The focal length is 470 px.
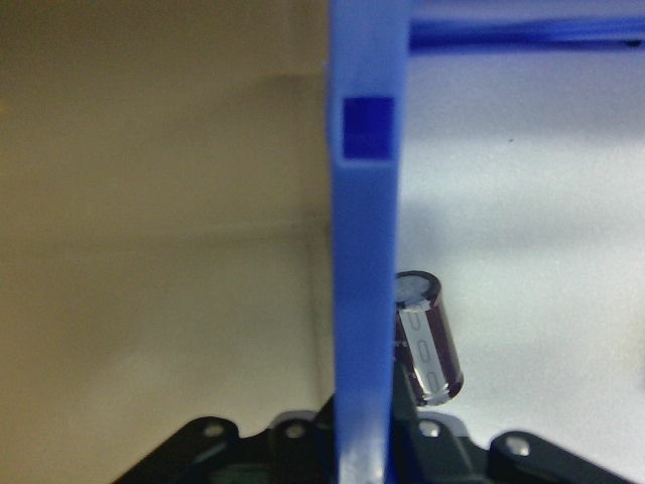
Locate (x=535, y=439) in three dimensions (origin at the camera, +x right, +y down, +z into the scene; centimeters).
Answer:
(4.7, 4.4, 10.5)

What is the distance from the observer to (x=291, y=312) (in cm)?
27.3

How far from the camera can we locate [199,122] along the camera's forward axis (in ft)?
0.753

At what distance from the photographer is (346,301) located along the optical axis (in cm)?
9.1

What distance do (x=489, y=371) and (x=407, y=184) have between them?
129mm

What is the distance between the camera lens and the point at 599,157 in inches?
9.61

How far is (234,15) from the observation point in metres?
0.213

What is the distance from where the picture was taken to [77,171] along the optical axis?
23.4 cm

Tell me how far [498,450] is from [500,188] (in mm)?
170

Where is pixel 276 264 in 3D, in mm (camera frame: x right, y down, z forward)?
(-28, 12, 261)

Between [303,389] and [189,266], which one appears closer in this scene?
[189,266]

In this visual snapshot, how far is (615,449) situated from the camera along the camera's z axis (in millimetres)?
310

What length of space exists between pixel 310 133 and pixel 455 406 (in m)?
0.188

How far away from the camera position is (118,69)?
21.8 cm

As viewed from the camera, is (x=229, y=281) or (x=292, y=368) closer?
(x=229, y=281)

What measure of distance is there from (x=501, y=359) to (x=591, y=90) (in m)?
0.156

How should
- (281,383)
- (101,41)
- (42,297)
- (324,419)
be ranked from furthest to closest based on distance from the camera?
1. (281,383)
2. (42,297)
3. (101,41)
4. (324,419)

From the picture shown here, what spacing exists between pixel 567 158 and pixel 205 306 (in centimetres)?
21.3

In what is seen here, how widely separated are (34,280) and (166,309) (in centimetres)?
7.1

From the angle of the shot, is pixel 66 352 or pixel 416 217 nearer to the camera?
pixel 416 217

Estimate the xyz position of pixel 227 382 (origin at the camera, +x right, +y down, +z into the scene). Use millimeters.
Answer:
(-61, 86, 288)

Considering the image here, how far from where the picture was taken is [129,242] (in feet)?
0.817

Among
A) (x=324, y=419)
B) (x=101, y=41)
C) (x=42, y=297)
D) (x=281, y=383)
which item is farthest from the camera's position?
(x=281, y=383)
